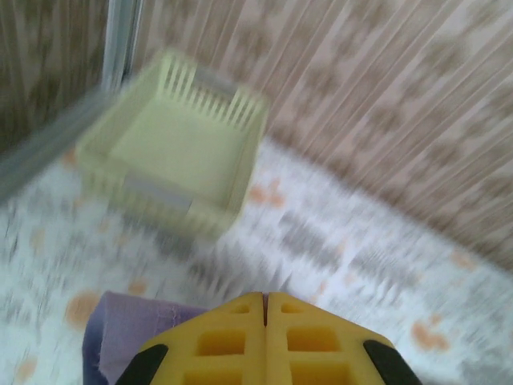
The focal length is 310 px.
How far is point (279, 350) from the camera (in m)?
0.061
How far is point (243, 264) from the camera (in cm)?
45.2
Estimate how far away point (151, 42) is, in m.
0.581
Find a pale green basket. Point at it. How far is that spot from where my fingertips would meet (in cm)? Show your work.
Where the fingertips would meet: pixel (265, 307), depth ~ 9.4 cm
Pale green basket: pixel (170, 154), depth ~ 50.9 cm
Forward = object depth - fingertip depth = 50.9 - 9.4 = 41.5 cm
Right of the fingertips ~ -14.7 cm
Down from the fingertips ~ -9.7 cm
Distance = sqrt(forward**2 + right**2 + down**2) = sqrt(41.5**2 + (-14.7)**2 + (-9.7)**2) = 45.1 cm
